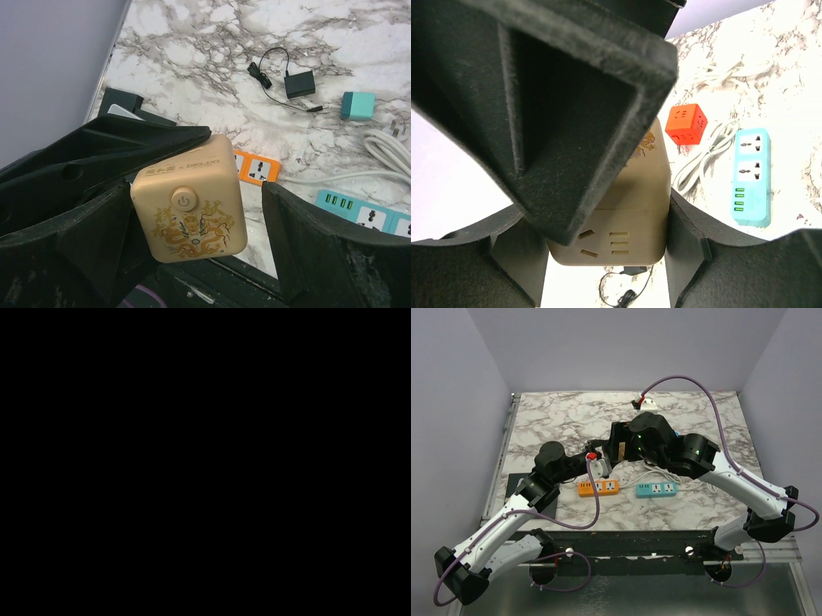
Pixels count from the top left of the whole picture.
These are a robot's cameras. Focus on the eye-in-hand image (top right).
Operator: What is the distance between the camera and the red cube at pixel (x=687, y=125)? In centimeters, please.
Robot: 47 centimeters
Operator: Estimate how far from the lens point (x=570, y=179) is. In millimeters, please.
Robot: 69 millimeters
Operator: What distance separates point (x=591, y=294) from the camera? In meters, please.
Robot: 0.08 meters
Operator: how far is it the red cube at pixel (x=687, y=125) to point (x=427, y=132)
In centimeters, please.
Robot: 55 centimeters
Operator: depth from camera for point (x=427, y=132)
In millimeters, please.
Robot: 535 millimeters
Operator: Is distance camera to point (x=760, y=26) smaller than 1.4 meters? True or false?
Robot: True
